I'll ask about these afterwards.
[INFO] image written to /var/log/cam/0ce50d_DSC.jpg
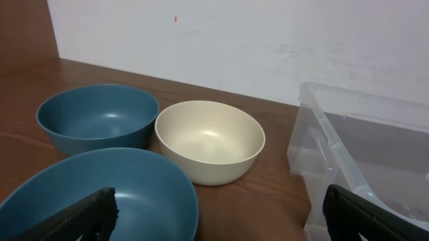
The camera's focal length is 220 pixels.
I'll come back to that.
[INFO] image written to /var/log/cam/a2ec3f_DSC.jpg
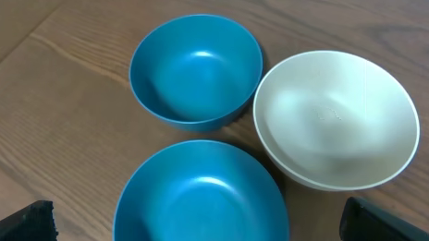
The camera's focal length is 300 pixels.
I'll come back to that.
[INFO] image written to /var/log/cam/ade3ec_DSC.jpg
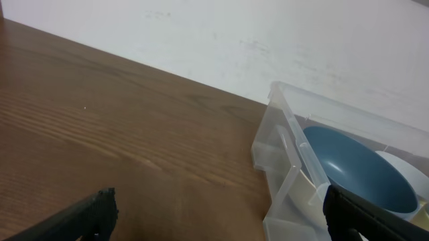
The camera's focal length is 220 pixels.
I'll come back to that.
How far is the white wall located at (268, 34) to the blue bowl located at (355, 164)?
34.5 cm

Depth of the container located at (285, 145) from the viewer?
27.4 cm

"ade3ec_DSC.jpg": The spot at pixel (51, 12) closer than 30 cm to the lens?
No

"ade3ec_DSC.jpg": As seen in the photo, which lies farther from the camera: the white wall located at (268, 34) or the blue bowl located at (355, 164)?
The white wall

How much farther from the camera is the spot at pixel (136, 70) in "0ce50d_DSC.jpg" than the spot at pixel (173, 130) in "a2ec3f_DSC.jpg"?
22.1 cm

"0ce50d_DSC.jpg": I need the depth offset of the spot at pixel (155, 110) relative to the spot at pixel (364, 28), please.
-10.3 cm

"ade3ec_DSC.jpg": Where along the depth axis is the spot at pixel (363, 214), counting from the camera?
7.0 cm

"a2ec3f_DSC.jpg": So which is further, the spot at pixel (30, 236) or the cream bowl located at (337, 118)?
The cream bowl located at (337, 118)

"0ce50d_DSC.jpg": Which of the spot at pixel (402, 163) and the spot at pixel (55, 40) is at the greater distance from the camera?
The spot at pixel (55, 40)

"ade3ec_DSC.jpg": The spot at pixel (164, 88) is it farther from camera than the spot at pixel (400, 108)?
No

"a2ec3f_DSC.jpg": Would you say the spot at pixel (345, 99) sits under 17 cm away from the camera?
No

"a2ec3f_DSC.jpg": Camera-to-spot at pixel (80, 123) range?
41.9 cm

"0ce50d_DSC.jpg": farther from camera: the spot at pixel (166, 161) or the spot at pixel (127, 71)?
The spot at pixel (127, 71)

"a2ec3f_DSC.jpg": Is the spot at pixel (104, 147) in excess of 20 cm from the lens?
Yes

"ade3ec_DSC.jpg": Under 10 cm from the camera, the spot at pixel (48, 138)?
No

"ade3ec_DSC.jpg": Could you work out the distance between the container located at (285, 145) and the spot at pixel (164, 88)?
33.8 cm

